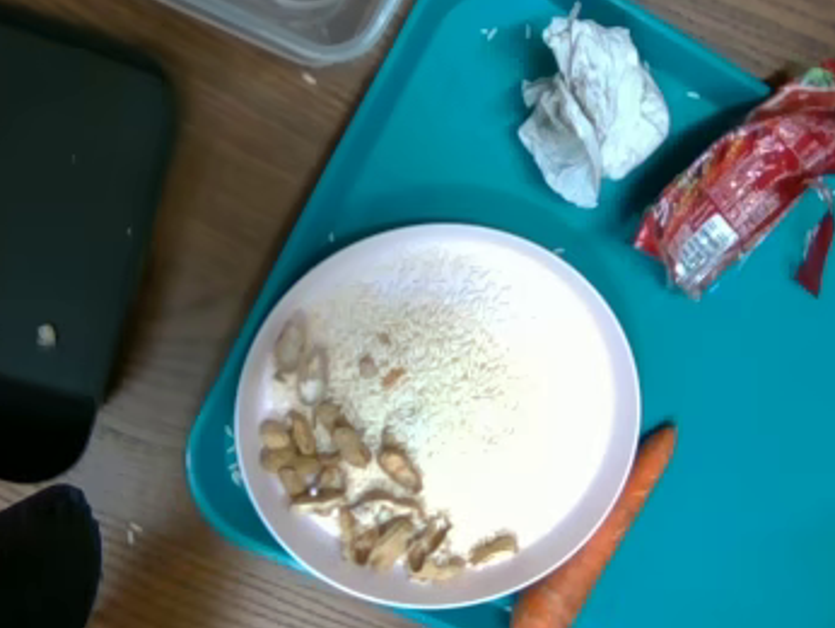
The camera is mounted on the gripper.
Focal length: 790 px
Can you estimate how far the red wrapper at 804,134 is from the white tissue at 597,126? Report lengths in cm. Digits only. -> 9.9
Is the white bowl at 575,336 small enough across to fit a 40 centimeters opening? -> Yes.
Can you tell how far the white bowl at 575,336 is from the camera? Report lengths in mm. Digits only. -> 370
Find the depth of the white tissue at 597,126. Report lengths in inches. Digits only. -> 12.8
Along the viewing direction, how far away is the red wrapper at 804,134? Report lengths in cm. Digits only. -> 34.8
